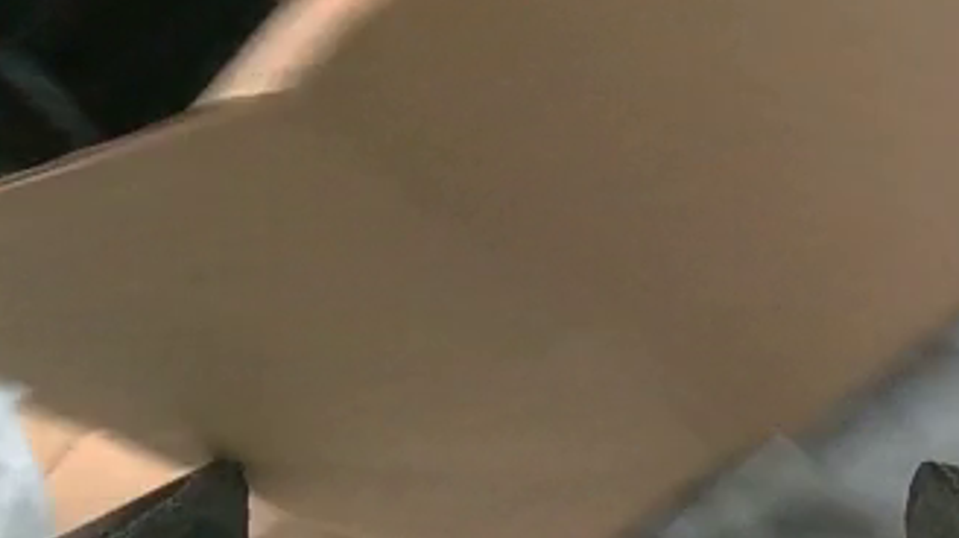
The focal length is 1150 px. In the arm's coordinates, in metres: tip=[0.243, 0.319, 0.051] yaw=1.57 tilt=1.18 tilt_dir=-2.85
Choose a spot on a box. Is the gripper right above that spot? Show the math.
Box: pixel (700, 57)
Spot straight below the gripper: (727, 512)
Error right in the image: about 0.048 m (measured parallel to the ground, though from here the point appears left of the landing spot)
Error up in the image: about 0.028 m
Image right, in the arm's axes = (cos(yaw), sin(yaw)) = (cos(1.57), sin(1.57)) = (0.001, 1.000)
Image up, in the arm's axes = (-sin(yaw), cos(yaw)) = (-1.000, 0.001)
Move = error right * image right + error up * image up = 0.048 * (0.001, 1.000) + 0.028 * (-1.000, 0.001) = (-0.028, 0.048) m
Target = tip + move = (0.243, 0.319) + (-0.028, 0.048) = (0.215, 0.367) m
Distance to move = sqrt((-0.028)^2 + 0.048^2) = 0.056 m
Lined up (within 0.02 m)? 0.056 >= 0.02, so no
